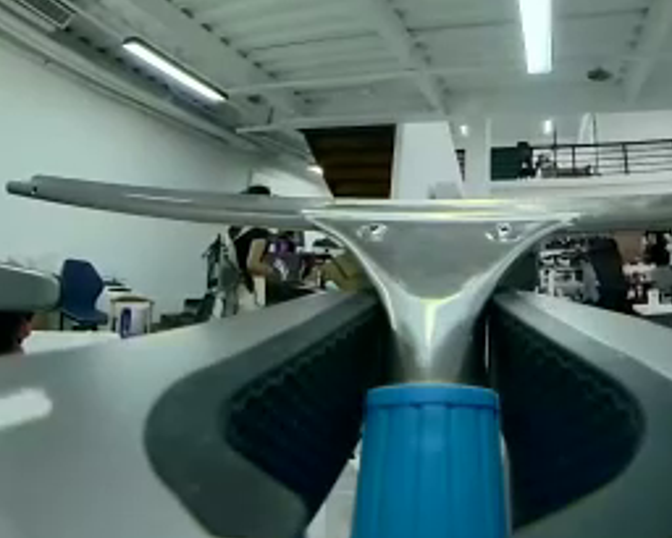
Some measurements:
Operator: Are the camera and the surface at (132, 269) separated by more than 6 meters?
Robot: no
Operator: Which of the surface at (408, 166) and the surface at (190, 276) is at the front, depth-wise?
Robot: the surface at (408, 166)
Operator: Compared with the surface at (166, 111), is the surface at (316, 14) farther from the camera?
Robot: no
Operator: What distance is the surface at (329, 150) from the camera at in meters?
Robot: ~5.0 meters
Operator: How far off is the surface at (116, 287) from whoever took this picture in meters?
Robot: ~4.5 meters
